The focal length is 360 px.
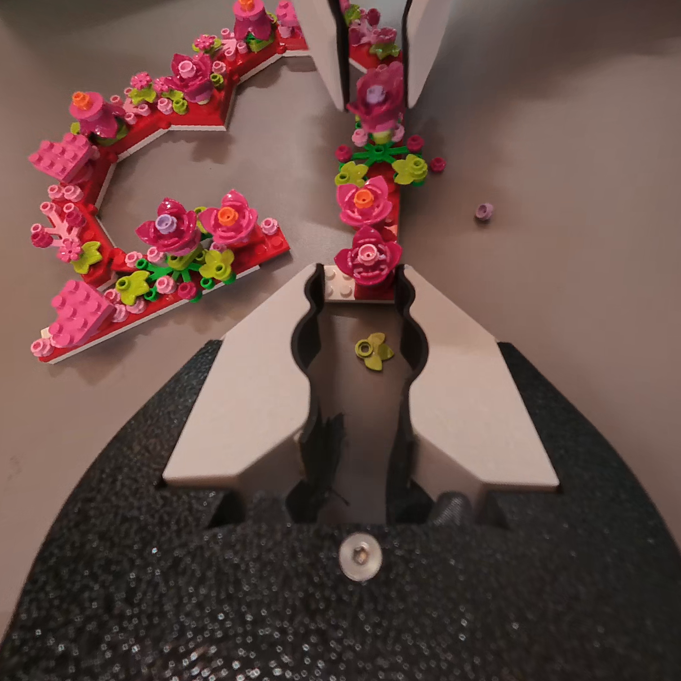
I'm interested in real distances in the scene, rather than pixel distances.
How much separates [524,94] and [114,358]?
0.775 feet

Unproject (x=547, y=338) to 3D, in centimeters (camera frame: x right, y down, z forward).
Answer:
(8.4, -0.2, 14.2)

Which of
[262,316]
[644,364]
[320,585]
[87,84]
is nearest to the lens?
[320,585]

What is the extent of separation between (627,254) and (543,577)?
15.2cm

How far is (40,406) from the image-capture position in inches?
6.27

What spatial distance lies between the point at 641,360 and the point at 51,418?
0.236 meters

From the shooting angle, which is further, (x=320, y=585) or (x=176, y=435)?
(x=176, y=435)

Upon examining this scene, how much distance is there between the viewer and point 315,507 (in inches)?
5.42

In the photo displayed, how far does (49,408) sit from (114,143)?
130 mm

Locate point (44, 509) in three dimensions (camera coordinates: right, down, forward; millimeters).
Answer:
(-110, 62, 149)

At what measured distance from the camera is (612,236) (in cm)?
14.9

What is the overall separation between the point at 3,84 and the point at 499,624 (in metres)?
0.337

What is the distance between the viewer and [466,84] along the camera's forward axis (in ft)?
0.585

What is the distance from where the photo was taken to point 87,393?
159 millimetres

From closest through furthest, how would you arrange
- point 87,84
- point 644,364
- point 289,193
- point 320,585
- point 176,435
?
point 320,585 < point 176,435 < point 644,364 < point 289,193 < point 87,84

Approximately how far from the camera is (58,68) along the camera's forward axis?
213 mm

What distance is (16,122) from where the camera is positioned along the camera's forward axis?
0.670 feet

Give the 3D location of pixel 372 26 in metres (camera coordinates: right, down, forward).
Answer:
(0.018, -0.169, 0.177)

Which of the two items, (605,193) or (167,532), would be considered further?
(605,193)

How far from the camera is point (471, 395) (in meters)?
0.080

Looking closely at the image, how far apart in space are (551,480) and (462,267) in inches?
4.23

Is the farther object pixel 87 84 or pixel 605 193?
pixel 87 84

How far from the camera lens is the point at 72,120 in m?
0.201
